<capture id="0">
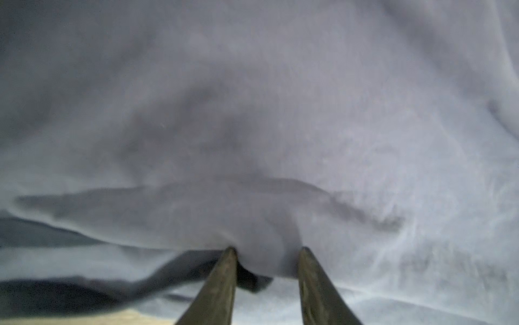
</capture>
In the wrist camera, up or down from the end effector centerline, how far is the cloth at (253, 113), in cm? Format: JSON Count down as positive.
{"down_cm": -6.5}
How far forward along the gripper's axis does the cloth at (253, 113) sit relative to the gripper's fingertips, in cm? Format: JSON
{"answer_cm": 3.3}
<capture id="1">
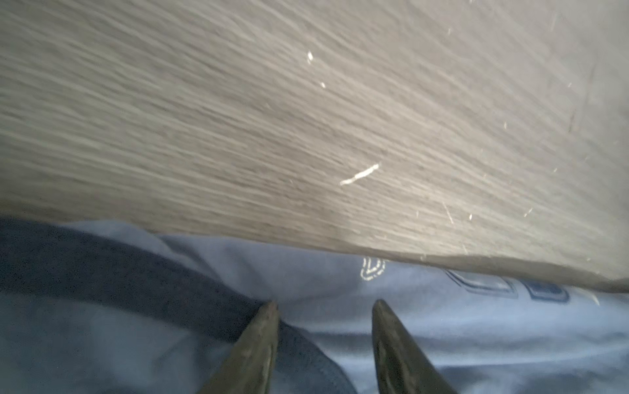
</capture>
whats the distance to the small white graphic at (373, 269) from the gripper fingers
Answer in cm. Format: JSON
{"answer_cm": 3.6}
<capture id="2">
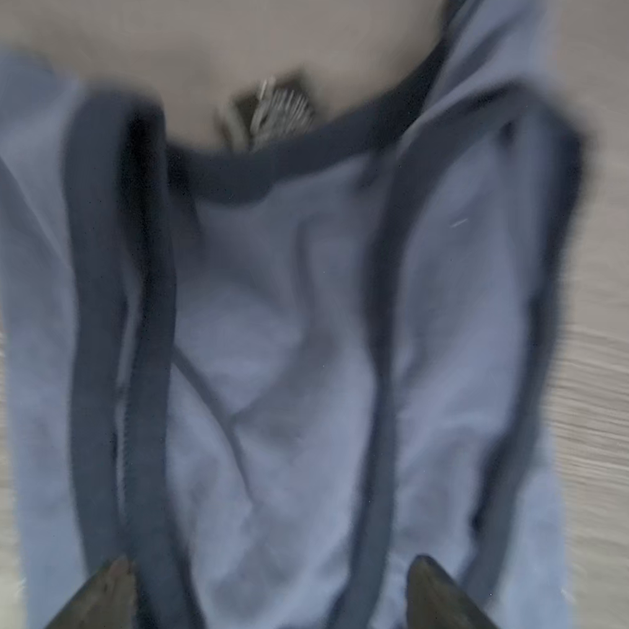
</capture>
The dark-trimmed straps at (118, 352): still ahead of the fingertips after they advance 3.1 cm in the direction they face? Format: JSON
{"answer": true}
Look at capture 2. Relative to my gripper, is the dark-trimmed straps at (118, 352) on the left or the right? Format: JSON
{"answer": "left"}
